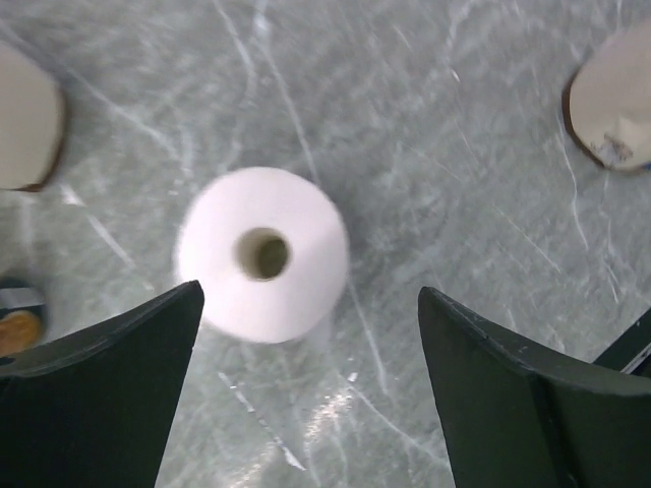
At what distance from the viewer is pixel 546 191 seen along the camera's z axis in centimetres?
36.5

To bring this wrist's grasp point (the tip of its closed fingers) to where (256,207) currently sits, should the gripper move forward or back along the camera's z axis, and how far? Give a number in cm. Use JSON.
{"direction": "forward", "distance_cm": 10.4}

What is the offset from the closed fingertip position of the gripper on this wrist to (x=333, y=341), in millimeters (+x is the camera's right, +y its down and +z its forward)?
(14, 65, 200)

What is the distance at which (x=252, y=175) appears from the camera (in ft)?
0.835

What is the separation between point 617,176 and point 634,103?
0.099 meters

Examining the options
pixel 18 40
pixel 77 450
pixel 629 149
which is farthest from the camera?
pixel 18 40

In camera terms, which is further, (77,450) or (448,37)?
(448,37)

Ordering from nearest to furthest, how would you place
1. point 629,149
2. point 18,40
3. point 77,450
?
1. point 77,450
2. point 629,149
3. point 18,40

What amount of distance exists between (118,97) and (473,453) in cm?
39.2

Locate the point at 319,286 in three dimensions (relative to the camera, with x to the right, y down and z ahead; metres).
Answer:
(-0.003, 0.025, 0.251)

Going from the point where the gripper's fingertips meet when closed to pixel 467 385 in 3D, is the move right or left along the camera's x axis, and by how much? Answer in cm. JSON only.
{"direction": "right", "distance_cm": 4.1}

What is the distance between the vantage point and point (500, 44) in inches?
14.72

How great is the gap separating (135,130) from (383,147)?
0.225 m

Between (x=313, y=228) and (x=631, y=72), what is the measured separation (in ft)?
0.853

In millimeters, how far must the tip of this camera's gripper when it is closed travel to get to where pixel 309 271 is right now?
102

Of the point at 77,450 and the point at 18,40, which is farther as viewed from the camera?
the point at 18,40

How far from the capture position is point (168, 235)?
0.351 meters

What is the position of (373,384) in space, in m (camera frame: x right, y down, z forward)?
(0.043, 0.121, 0.348)

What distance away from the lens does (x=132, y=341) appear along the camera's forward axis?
0.318ft

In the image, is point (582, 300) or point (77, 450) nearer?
point (77, 450)

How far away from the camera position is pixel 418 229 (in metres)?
0.359

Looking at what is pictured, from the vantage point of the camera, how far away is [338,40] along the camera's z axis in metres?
0.369

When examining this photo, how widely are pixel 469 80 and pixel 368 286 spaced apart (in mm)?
214

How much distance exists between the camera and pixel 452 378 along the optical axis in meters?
0.110

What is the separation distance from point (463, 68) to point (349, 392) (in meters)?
0.315

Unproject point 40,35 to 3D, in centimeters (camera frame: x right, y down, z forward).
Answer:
(-26.0, -19.3, 36.0)

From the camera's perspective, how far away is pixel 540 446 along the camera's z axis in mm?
65
